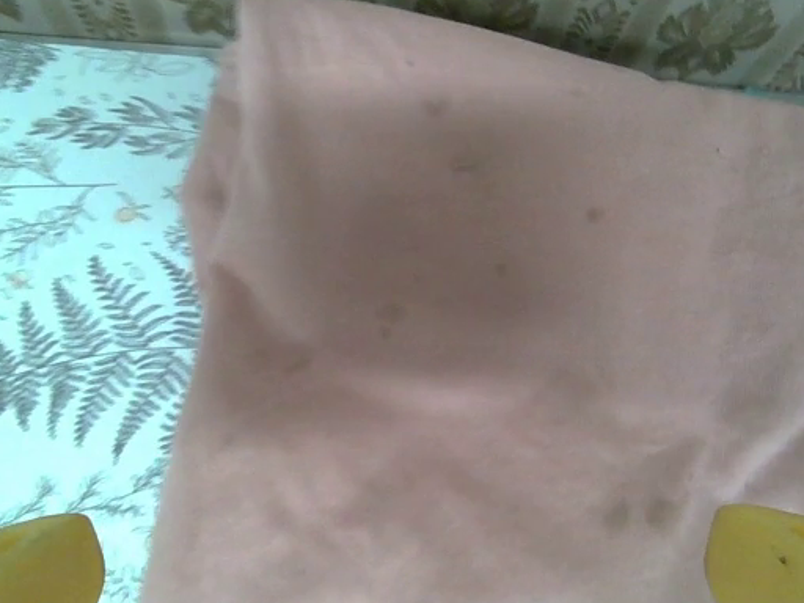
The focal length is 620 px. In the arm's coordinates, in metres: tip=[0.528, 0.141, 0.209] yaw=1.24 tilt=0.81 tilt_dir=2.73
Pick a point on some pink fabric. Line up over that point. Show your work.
Pink fabric: pixel (544, 305)
Where the gripper would land: (380, 541)
Error right in the picture ≈ 0.050 m
Error up in the picture ≈ 0.065 m
Picture right, in the arm's axes = (cos(yaw), sin(yaw)) = (cos(1.24), sin(1.24)) = (0.325, 0.946)
Picture up, in the arm's axes = (-sin(yaw), cos(yaw)) = (-0.946, 0.325)
Move = error right · picture right + error up · picture up = 0.050 · (0.325, 0.946) + 0.065 · (-0.946, 0.325) = (-0.045, 0.068) m
Target = tip + move = (0.528, 0.141) + (-0.045, 0.068) = (0.483, 0.209) m
Length of the move = √((-0.045)² + 0.068²) = 0.082 m
Already lined up (within 0.02 m)? 0.082 ≥ 0.02, so no
